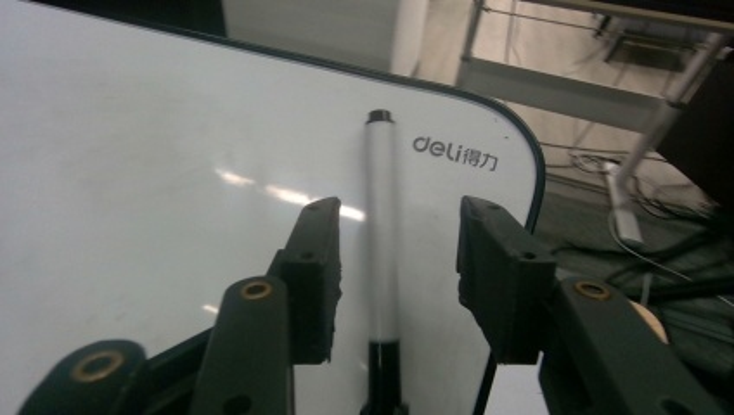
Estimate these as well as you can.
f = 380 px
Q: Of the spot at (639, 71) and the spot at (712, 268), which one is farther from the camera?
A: The spot at (639, 71).
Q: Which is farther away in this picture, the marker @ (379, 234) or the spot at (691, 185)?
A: The spot at (691, 185).
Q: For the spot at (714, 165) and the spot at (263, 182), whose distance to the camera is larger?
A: The spot at (714, 165).
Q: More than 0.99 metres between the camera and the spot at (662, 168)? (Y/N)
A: Y.
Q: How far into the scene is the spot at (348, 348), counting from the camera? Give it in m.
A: About 0.13 metres.
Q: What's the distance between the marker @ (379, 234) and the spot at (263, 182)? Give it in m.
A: About 0.05 metres.
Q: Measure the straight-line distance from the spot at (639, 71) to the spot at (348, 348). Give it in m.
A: About 2.88 metres.
